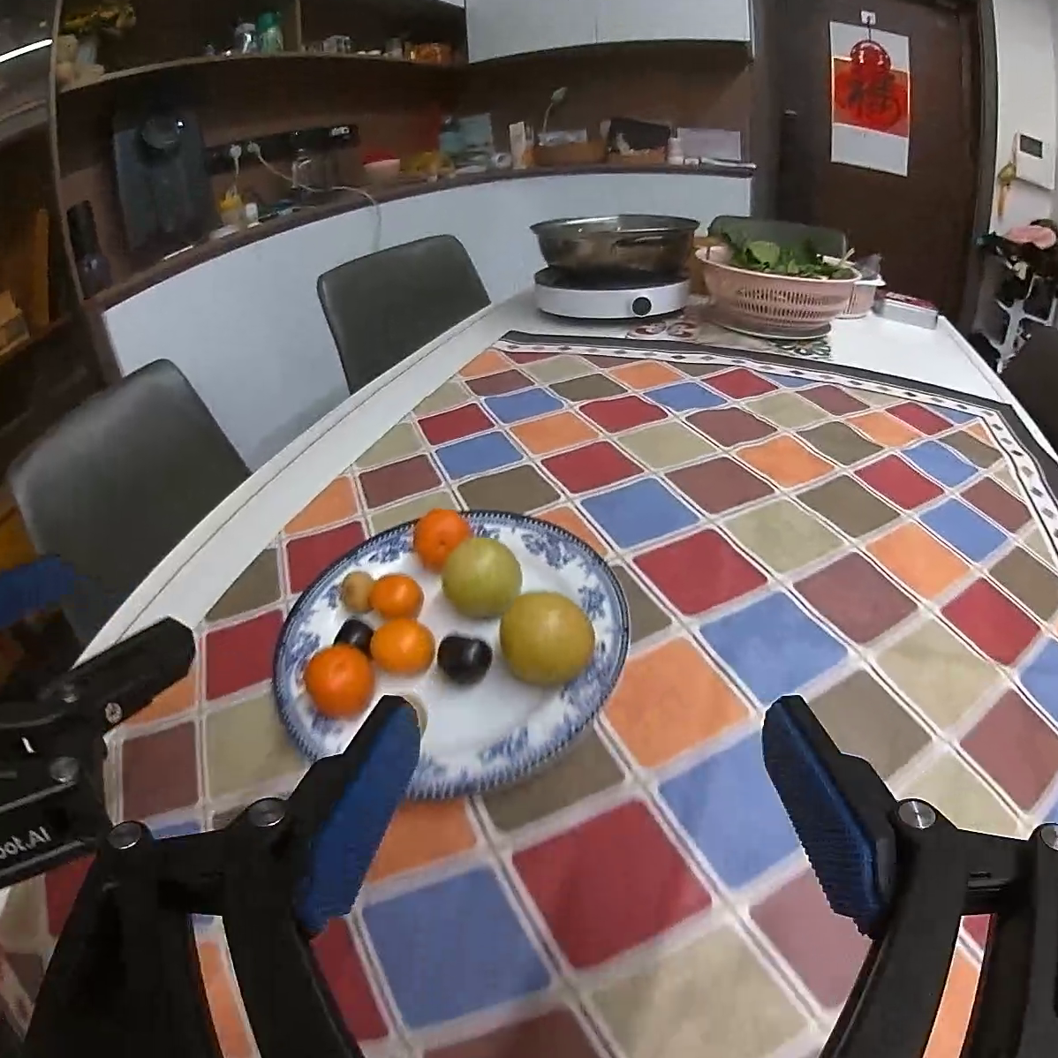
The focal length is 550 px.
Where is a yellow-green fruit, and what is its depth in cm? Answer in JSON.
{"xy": [546, 636], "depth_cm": 26.9}
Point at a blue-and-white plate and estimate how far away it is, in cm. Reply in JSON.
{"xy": [487, 731], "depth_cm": 26.5}
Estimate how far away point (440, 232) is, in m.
1.370
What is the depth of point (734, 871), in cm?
20.5
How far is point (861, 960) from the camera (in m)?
0.163
